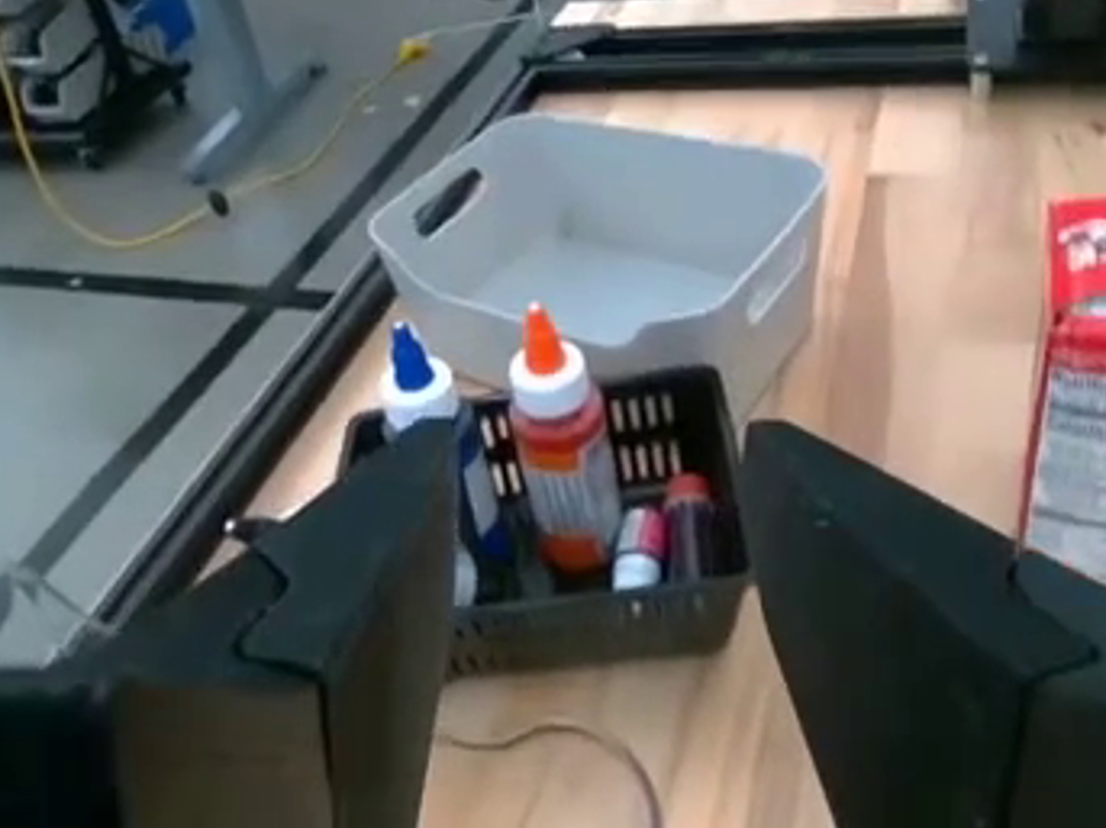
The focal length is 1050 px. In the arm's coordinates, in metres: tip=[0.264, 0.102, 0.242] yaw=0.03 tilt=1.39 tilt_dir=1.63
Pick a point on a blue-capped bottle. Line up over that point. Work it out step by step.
Blue-capped bottle: pixel (414, 368)
Where the gripper would land: below the picture
Error right in the picture ≈ -0.070 m
Error up in the picture ≈ 0.223 m
Picture right, in the arm's axes = (cos(yaw), sin(yaw)) = (cos(0.03), sin(0.03)) = (1.000, 0.030)
Picture up, in the arm's axes = (-sin(yaw), cos(yaw)) = (-0.030, 1.000)
Move = error right × picture right + error up × picture up = -0.070 × (1.000, 0.030) + 0.223 × (-0.030, 1.000) = (-0.077, 0.221) m
Target = tip + move = (0.264, 0.102) + (-0.077, 0.221) = (0.187, 0.323) m
Distance to move = √((-0.077)² + 0.221²) = 0.234 m
Lined up before moving (within 0.02 m)? 0.234 ≥ 0.02, so no
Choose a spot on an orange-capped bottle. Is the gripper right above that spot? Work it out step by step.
Orange-capped bottle: pixel (556, 401)
Where the gripper would land: below the picture
Error right in the picture ≈ -0.023 m
Error up in the picture ≈ 0.213 m
Picture right, in the arm's axes = (cos(yaw), sin(yaw)) = (cos(0.03), sin(0.03)) = (1.000, 0.030)
Picture up, in the arm's axes = (-sin(yaw), cos(yaw)) = (-0.030, 1.000)
Move = error right × picture right + error up × picture up = -0.023 × (1.000, 0.030) + 0.213 × (-0.030, 1.000) = (-0.029, 0.212) m
Target = tip + move = (0.264, 0.102) + (-0.029, 0.212) = (0.235, 0.314) m
Distance to move = √((-0.029)² + 0.212²) = 0.214 m
Lined up (within 0.02 m)? 0.214 ≥ 0.02, so no
